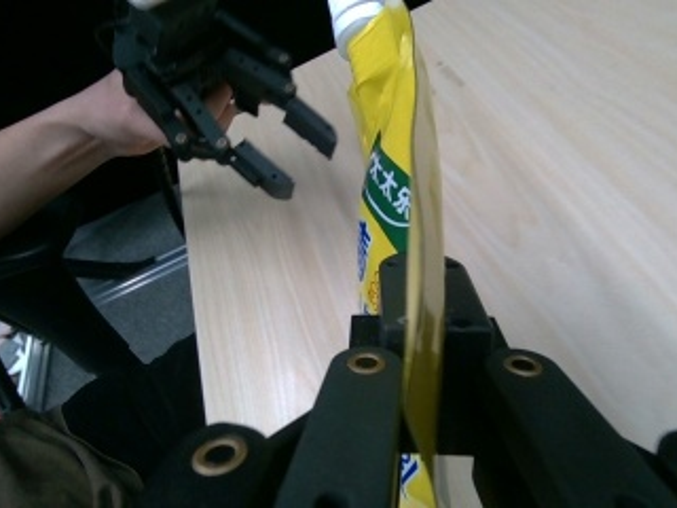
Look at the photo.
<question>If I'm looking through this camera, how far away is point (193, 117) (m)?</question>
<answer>0.277 metres</answer>
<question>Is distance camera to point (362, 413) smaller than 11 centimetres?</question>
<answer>Yes</answer>
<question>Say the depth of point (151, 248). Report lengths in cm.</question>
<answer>150.1 centimetres</answer>
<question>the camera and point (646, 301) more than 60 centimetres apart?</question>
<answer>No</answer>
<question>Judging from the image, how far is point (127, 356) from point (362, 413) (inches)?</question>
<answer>26.0 inches</answer>
